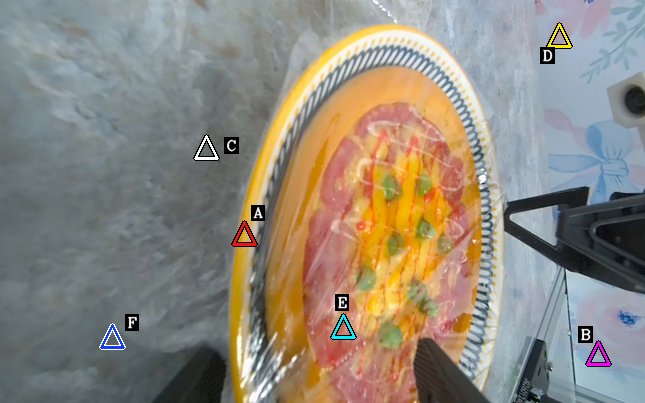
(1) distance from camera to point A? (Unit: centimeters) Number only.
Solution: 7.6
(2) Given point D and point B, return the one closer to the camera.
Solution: point D
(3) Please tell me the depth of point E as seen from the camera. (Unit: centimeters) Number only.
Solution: 11.8
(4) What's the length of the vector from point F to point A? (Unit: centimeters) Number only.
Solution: 5.1
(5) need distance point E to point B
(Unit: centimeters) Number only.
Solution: 72.4
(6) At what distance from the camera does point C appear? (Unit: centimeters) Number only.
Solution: 10.2
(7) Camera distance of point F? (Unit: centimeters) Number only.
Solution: 8.7
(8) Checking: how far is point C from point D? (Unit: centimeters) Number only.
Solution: 58.4
